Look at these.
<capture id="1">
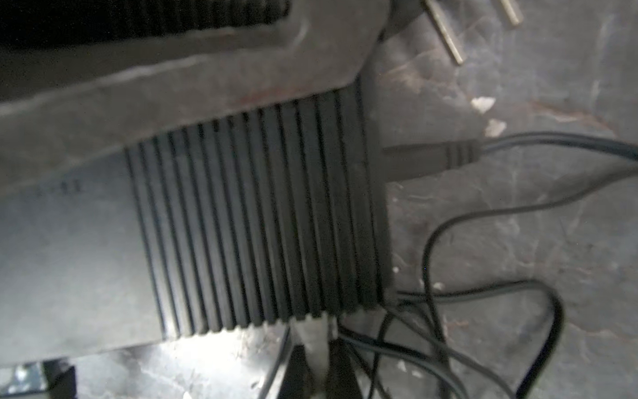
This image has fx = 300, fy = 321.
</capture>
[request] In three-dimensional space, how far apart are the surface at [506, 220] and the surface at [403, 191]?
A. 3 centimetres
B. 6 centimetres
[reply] A. 3 centimetres
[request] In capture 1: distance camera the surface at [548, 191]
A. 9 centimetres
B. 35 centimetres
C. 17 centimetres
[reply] A. 9 centimetres
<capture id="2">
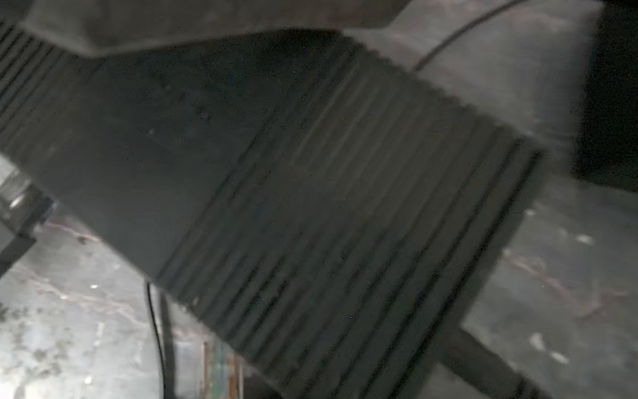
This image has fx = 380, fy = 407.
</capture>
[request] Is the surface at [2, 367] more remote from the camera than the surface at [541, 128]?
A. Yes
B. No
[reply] B. No
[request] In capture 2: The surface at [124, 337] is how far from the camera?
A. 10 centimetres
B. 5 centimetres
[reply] A. 10 centimetres
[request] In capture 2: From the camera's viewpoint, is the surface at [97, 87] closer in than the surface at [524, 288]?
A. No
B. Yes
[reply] B. Yes
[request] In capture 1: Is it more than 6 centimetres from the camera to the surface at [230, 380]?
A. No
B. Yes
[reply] B. Yes
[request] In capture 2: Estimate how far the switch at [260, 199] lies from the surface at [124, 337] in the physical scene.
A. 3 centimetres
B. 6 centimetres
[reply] B. 6 centimetres
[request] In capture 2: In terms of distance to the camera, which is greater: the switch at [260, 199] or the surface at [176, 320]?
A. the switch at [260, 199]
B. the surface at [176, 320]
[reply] B. the surface at [176, 320]
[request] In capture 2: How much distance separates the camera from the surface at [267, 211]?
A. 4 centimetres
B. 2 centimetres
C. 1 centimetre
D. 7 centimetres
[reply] D. 7 centimetres
